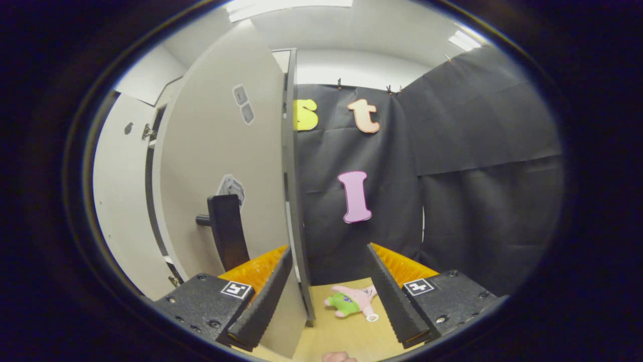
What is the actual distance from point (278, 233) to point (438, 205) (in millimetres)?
908

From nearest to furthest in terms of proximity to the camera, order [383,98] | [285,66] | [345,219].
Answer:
1. [285,66]
2. [345,219]
3. [383,98]

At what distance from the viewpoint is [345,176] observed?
838 mm

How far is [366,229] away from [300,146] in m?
0.642

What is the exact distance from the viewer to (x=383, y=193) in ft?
2.863

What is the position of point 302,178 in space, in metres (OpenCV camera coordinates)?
(-0.107, -0.038, 0.838)

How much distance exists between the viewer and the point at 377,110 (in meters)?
0.927

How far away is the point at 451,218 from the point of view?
0.672 meters

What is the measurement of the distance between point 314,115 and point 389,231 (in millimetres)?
899

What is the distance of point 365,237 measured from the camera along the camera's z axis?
851 millimetres

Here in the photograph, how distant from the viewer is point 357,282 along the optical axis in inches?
29.35

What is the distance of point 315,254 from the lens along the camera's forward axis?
814 millimetres

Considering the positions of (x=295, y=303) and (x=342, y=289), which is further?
(x=342, y=289)

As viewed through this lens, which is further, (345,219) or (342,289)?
(345,219)

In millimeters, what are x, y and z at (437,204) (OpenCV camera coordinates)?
(677, 132, 771)

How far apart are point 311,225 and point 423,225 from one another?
0.723 m

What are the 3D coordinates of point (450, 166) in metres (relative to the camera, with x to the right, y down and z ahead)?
(0.684, -0.115, 0.653)

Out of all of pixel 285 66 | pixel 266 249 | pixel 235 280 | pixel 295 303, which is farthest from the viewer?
pixel 285 66

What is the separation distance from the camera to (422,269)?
82 mm

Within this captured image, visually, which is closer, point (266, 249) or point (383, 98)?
point (266, 249)

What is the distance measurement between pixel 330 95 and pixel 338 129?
0.313 m

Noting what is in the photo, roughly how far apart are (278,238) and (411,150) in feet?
3.206

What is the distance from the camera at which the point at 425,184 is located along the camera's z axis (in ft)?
2.776
